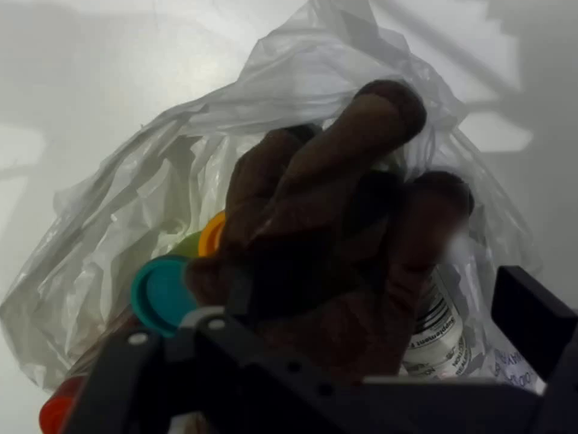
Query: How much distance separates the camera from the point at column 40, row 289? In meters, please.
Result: approx. 0.260 m
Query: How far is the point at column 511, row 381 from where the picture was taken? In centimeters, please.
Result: approx. 23.0 cm
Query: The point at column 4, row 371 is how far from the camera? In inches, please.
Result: approx. 14.1 in
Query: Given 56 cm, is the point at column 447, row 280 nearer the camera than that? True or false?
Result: true
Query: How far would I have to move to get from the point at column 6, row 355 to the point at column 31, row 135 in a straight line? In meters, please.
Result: approx. 0.187 m
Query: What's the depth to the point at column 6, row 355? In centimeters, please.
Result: approx. 35.0 cm
